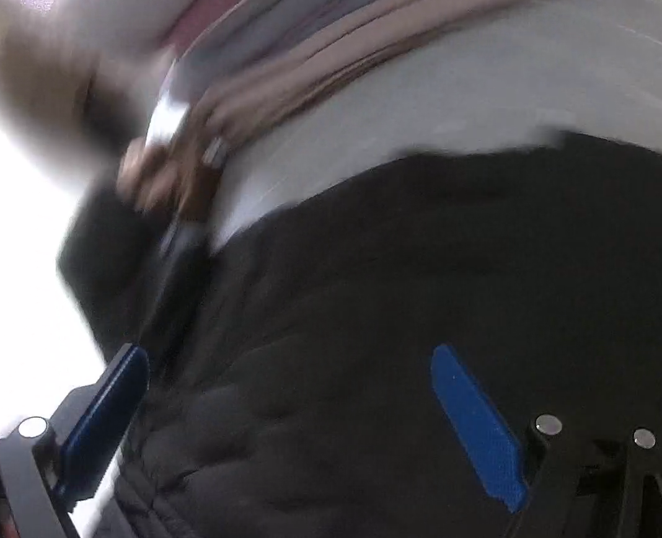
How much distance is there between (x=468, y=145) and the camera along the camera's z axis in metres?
0.388

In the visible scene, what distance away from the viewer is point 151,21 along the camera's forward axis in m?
0.446

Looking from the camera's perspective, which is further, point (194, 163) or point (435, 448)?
point (194, 163)

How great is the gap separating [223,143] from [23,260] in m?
1.181

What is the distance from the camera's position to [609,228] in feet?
0.557

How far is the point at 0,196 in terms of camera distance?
1.187m

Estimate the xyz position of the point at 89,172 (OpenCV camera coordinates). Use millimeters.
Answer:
(-1342, -539, 1773)

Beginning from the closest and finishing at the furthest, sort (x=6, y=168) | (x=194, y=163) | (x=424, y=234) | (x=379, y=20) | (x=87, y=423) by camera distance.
(x=87, y=423) → (x=424, y=234) → (x=379, y=20) → (x=194, y=163) → (x=6, y=168)

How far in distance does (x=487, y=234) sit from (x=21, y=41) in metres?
2.491

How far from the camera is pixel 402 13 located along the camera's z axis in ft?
1.442

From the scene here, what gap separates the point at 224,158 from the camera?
692mm

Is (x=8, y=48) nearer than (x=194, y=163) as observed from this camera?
No

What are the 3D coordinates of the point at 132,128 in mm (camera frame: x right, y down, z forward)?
(-1125, -811, 1868)

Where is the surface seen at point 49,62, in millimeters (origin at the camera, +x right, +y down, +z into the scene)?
(-1453, -1099, 1374)

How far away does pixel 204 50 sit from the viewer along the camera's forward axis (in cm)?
53.1

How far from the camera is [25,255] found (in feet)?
3.947

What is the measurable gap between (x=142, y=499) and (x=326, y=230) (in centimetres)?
34.8

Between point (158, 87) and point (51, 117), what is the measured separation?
5.172 ft

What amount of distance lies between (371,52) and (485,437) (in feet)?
1.760

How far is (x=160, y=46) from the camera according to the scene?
499 millimetres

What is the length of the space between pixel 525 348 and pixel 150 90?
27.20 inches

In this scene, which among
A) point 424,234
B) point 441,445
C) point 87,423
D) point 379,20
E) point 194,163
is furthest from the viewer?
point 194,163
